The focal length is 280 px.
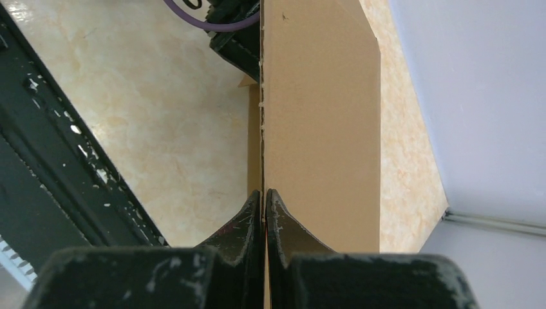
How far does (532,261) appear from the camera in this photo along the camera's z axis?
0.679m

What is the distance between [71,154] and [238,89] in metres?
0.240

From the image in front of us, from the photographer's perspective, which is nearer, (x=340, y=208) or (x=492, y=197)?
(x=340, y=208)

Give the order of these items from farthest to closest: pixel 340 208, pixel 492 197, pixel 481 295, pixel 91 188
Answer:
1. pixel 492 197
2. pixel 481 295
3. pixel 91 188
4. pixel 340 208

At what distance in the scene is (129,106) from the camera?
0.351m

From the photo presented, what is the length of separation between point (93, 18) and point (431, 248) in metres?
0.961

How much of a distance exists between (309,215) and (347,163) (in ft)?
0.249

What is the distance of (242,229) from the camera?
0.295 ft

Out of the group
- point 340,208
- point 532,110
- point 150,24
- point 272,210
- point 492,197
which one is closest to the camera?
point 272,210

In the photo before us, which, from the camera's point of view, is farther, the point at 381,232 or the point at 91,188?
the point at 381,232

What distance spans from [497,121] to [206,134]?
69.9cm

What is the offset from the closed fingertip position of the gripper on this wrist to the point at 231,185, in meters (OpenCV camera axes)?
(-0.061, 0.024, 0.284)

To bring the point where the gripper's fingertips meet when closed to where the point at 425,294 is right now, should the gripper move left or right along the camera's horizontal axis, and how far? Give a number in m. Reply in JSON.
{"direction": "right", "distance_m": 0.021}

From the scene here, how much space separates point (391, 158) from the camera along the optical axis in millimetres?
680

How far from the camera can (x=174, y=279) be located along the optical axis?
1.22 inches

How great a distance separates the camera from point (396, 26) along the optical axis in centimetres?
70.0

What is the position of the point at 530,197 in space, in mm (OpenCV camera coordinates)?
(665, 106, 710)

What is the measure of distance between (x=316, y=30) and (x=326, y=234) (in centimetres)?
16.5

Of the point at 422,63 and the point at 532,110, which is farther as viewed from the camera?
the point at 422,63

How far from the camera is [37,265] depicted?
29.2cm

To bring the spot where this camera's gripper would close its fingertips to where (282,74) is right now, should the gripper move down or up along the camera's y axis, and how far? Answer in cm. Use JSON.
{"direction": "up", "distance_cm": 7.5}

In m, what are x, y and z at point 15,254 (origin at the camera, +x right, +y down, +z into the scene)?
(-0.265, 0.101, 0.283)

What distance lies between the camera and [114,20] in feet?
1.121

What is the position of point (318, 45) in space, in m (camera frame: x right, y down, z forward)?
(0.036, -0.089, 0.223)

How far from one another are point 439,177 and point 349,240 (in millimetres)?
705

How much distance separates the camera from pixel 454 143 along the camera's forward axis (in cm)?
77.8

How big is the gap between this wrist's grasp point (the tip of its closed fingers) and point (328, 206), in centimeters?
9.8
